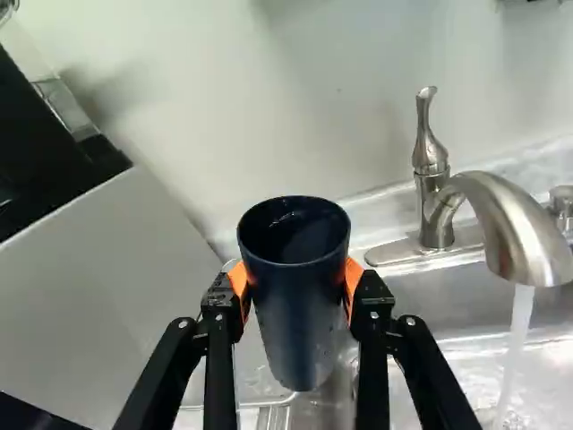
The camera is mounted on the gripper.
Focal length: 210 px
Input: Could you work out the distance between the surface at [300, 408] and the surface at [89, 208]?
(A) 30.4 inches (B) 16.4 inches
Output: B
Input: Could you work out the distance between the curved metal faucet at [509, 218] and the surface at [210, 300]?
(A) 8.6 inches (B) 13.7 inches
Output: A
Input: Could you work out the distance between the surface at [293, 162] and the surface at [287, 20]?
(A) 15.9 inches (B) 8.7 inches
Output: B
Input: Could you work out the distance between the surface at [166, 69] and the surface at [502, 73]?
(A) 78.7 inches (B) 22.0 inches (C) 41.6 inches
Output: B
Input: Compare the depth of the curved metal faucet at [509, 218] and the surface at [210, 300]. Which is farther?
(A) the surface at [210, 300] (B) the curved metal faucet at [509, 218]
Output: B
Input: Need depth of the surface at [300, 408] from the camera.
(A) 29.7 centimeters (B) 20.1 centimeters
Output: A
